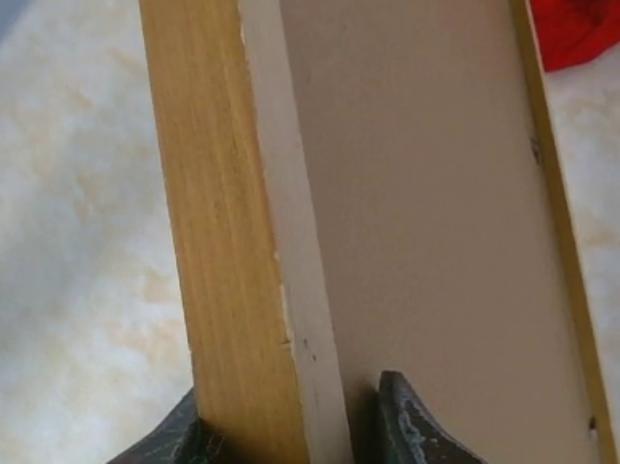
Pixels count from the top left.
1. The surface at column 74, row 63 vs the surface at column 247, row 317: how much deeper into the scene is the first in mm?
549 mm
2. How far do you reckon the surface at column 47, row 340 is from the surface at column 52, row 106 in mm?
221 mm
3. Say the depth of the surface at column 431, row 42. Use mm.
239 mm
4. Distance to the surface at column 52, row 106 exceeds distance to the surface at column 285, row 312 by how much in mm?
546 mm
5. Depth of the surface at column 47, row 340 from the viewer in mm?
578 mm
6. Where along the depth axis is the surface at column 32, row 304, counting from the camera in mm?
595 mm
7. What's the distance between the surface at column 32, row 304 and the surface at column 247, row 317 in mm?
536 mm
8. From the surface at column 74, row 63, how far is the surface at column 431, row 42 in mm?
504 mm
